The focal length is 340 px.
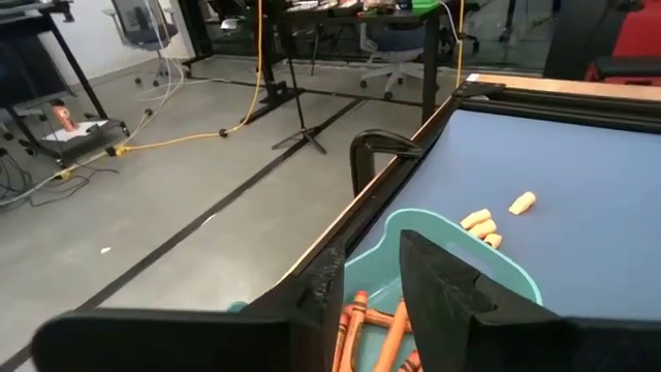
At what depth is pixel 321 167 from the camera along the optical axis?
196.6cm

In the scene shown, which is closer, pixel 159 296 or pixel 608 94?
pixel 608 94

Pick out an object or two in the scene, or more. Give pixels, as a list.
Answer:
- teal bin [496, 272]

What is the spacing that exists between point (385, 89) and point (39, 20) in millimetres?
2542

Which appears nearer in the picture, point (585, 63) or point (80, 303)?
point (80, 303)

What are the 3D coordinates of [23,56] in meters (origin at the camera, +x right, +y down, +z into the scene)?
(-2.846, -1.219, 3.043)

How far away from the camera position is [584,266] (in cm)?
24.1

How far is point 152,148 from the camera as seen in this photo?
247.6cm

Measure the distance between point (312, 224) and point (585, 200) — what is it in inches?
52.42

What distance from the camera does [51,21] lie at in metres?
2.342

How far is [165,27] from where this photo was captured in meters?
3.800

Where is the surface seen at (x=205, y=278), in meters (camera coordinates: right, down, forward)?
(-0.537, 0.372, 1.391)

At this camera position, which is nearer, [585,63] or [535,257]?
[535,257]

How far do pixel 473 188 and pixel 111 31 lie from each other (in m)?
4.816

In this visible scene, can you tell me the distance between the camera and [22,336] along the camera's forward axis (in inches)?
49.94

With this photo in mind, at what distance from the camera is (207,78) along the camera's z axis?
3733mm

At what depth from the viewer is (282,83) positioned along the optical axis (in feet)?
9.686

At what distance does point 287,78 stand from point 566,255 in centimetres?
325.6
